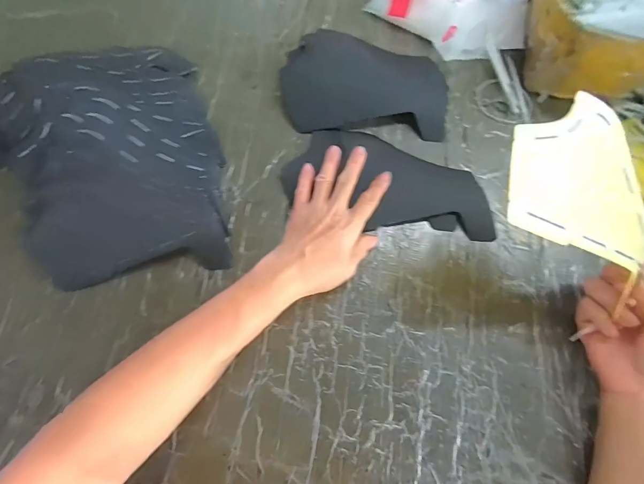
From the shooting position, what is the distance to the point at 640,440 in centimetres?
26.2

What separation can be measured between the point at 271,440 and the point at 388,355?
5.32 inches

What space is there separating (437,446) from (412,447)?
0.077 feet

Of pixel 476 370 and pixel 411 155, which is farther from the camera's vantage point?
pixel 411 155

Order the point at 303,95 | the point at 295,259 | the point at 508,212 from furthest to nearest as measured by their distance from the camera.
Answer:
the point at 303,95 > the point at 295,259 > the point at 508,212

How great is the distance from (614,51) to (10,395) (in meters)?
0.677

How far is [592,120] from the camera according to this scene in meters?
0.227

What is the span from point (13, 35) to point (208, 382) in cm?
50.6

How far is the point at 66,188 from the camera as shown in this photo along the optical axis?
1.077 feet

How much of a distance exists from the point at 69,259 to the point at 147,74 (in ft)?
0.770

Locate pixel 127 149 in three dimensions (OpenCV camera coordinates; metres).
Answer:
(-0.207, -0.098, 0.347)

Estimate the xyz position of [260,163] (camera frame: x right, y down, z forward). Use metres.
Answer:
(-0.073, -0.093, 0.388)

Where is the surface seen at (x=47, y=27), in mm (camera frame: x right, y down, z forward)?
(-360, -281, 429)

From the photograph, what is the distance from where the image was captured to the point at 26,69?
0.371m

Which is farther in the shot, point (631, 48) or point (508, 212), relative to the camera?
point (631, 48)

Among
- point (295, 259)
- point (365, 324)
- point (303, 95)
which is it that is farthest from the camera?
point (303, 95)

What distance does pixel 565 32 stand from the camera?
1.107 feet

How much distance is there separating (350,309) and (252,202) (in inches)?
6.39

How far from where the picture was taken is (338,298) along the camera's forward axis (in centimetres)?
34.5

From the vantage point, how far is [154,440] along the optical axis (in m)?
0.251

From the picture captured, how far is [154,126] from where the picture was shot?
1.229ft

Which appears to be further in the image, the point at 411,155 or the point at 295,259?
the point at 411,155

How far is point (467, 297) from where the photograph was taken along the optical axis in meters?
0.340
